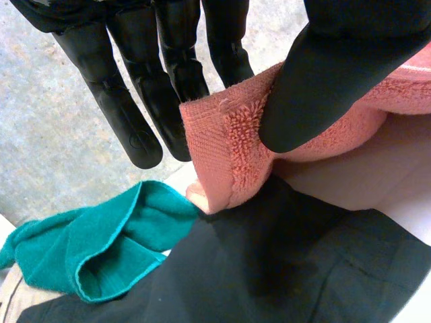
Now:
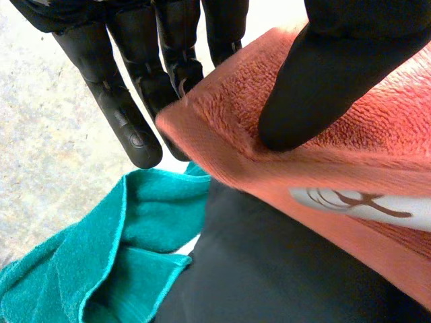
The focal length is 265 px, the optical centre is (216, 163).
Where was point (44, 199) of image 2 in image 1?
[71, 180]
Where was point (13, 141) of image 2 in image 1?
[67, 128]
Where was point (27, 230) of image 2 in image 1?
[48, 201]
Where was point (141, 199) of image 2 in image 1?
[148, 204]
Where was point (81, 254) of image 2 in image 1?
[91, 229]
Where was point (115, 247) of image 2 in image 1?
[117, 232]
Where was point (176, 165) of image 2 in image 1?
[184, 188]
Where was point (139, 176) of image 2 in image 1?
[151, 186]
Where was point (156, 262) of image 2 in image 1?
[142, 253]
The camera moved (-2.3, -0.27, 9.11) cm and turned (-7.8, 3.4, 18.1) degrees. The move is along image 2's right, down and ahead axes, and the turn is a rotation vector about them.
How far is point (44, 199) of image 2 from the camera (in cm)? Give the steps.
In image 1: (71, 180)
Lens distortion: small
With the camera's turn undone = (71, 180) rotated by (7.8, -3.4, -18.1) degrees = (59, 192)
Disparity in x = 59 − 44 = 15 px
Pixels from centre = 59 − 216 = -157 px
Depth = (focal length × move right − pixels from centre × move ahead) ÷ disparity = (265 × (-2.3) − (-157) × 9.11) ÷ 15 = (-609.5 − (-1430.27)) ÷ 15 = 820.77 ÷ 15 = 54.7 cm
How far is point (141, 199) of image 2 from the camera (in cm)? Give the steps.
In image 1: (148, 204)
Lens distortion: small
With the camera's turn undone = (148, 204) rotated by (7.8, -3.4, -18.1) degrees = (143, 190)
Disparity in y = 190 − 199 = -9 px, too small to triangulate
Depth by eye ≈ 35.8 cm
